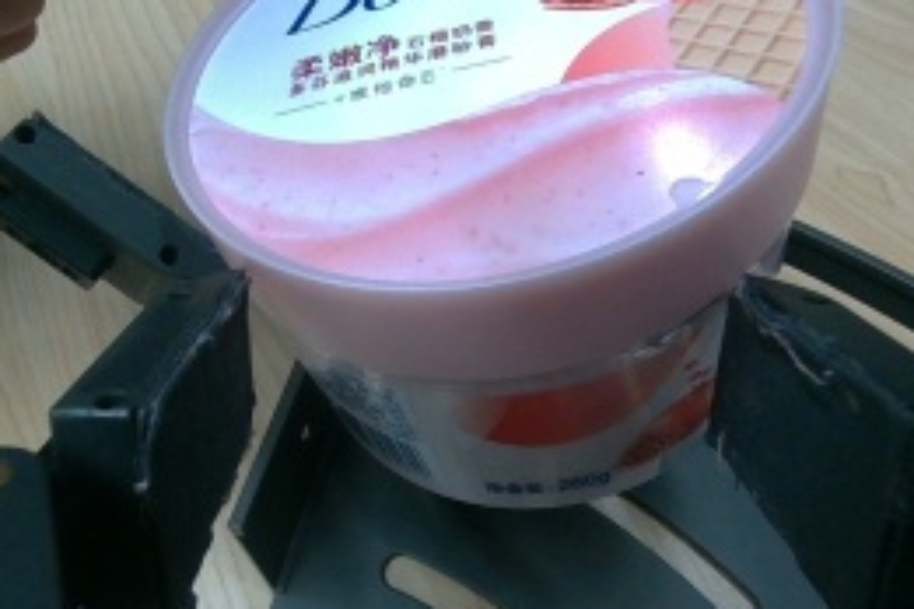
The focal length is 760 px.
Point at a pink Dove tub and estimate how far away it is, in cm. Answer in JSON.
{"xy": [495, 120], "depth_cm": 8.6}
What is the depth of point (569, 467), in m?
0.100
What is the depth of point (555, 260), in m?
0.074
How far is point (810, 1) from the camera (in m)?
0.085
